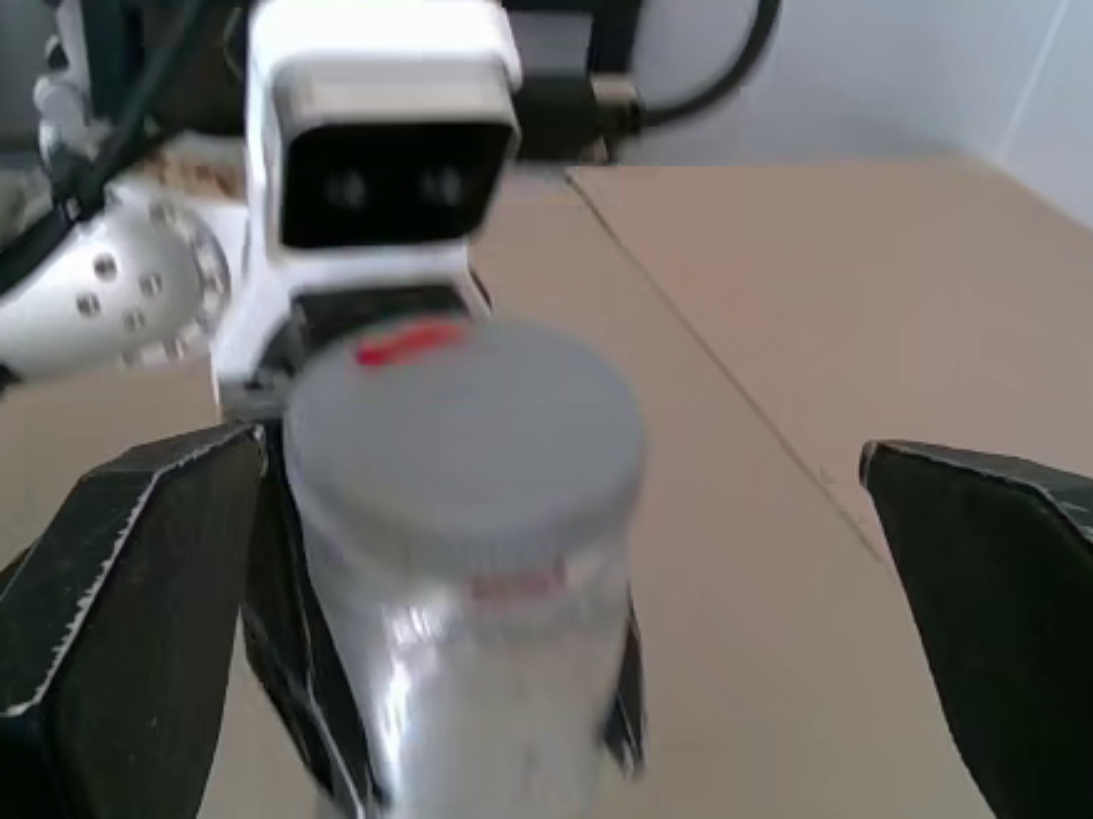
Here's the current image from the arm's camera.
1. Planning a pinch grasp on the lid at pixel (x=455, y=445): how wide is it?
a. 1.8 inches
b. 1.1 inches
a. 1.8 inches
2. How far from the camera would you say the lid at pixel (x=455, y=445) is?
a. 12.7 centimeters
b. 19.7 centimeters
a. 12.7 centimeters
